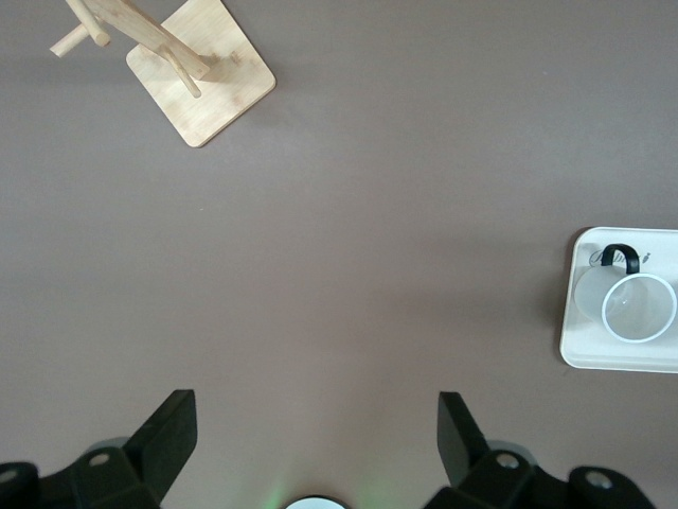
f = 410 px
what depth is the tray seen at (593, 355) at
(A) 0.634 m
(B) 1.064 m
(A)
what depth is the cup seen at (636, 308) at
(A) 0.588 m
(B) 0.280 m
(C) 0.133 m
(A)
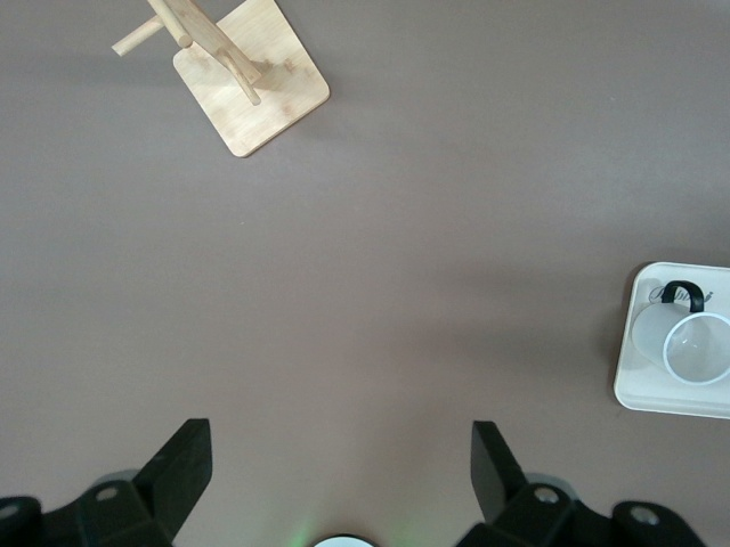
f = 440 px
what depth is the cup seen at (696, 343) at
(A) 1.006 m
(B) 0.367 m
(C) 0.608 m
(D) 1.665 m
(C)
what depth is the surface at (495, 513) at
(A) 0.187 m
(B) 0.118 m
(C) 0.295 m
(B)
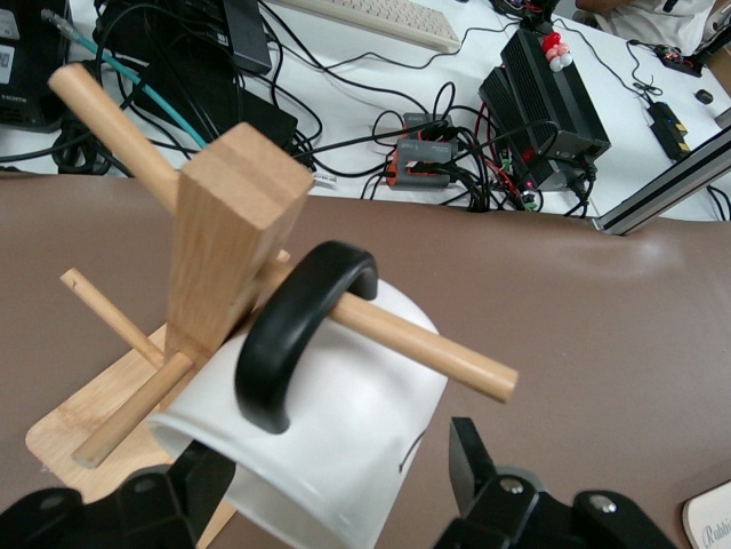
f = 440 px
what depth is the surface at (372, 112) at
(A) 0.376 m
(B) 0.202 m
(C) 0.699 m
(C)
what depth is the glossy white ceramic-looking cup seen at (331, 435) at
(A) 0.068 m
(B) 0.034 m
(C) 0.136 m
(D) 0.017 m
(C)
